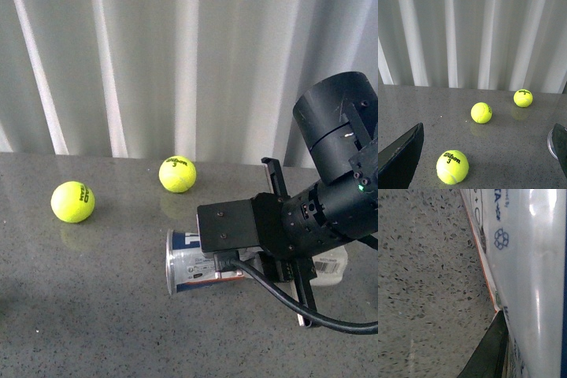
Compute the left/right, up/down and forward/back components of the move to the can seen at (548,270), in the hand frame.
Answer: 0.3 cm right, then 4.1 cm up, then 2.8 cm back
